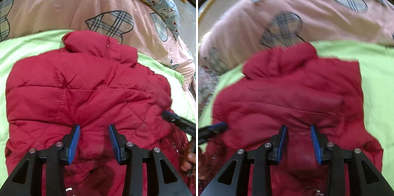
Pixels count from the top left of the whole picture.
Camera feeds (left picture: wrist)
Input: What's the distance between the point at x=31, y=119 and the red quilted puffer jacket at x=77, y=90? Measure in m. Digits only.
Output: 0.074
Input: What's the distance from my viewpoint to the point at x=27, y=129? Measure in m. Digits only.
Output: 0.090
Input: please estimate depth for the point at x=38, y=45
Measure in m. Digits only.
Output: 0.185
